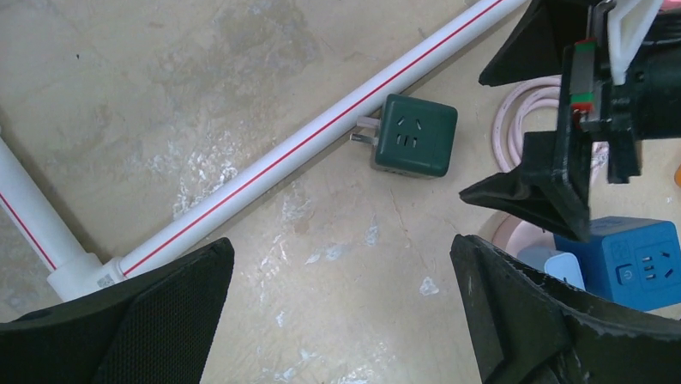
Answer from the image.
If the photo were cut along a vertical line running between the plug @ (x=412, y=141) and the dark blue cube adapter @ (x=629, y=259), which piece would hold the dark blue cube adapter, the left or right one?
Right
Using clock directions with 12 straight ahead, is the dark blue cube adapter nearer 9 o'clock or 3 o'clock for someone behind the camera facing the same way?
3 o'clock
Which side of the plug is its far side from the gripper, right or left, as the camera sees it?
Right
